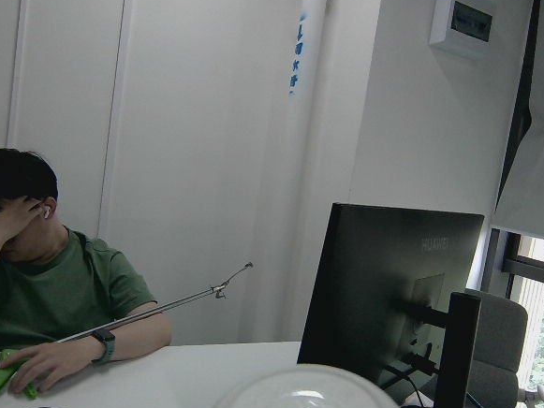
| estimated depth of the spot at <114, 404> | 0.79m |
| distance between the spot at <114, 404> and the spot at <293, 186> | 1.50m |
| the spot at <80, 70> depth estimate | 2.01m |
| the spot at <198, 154> distance from lens | 2.29m |
| distance from camera to the spot at <237, 80> | 2.33m |
| range to the spot at <293, 186> | 2.17m |
| the spot at <310, 27> depth from viewpoint | 2.06m |
